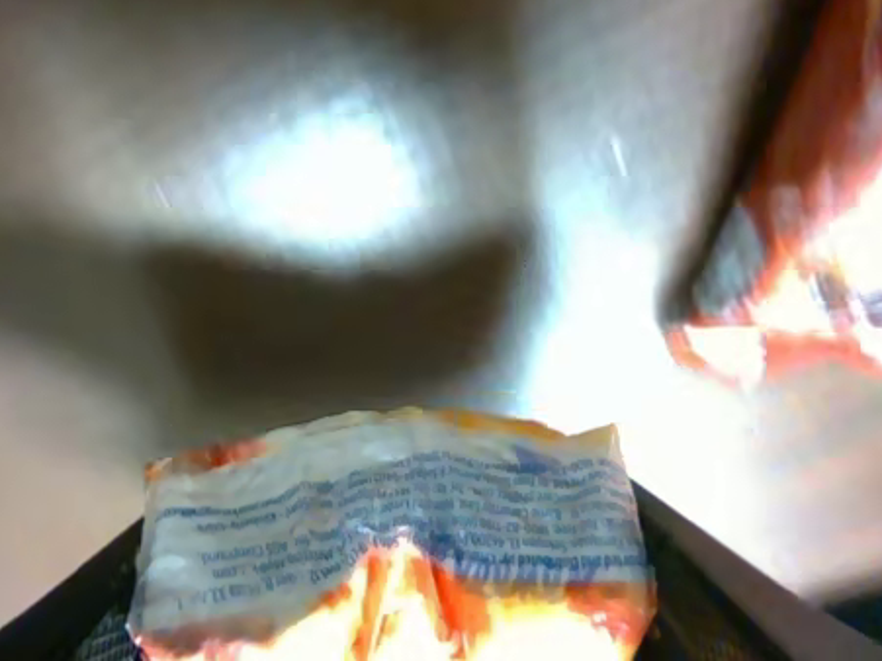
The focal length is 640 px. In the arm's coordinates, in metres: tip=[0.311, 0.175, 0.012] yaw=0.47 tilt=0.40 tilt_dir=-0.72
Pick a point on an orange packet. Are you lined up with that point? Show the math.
Orange packet: at (390, 525)
Going straight down, the gripper lands at: (365, 413)
Error right in the image ≈ -0.002 m
Error up in the image ≈ 0.032 m, ignoring height (the point only appears below the landing spot because of the viewpoint)
Image right, in the arm's axes = (cos(yaw), sin(yaw)) = (cos(0.47), sin(0.47)) = (0.892, 0.453)
Image up, in the arm's axes = (-sin(yaw), cos(yaw)) = (-0.453, 0.892)
Move = error right × image right + error up × image up = -0.002 × (0.892, 0.453) + 0.032 × (-0.453, 0.892) = (-0.016, 0.028) m
Goal = tip + move = (0.311, 0.175) + (-0.016, 0.028) = (0.295, 0.203) m
Distance to move = √((-0.016)² + 0.028²) = 0.032 m
Lined up (within 0.02 m)? 0.032 ≥ 0.02, so no
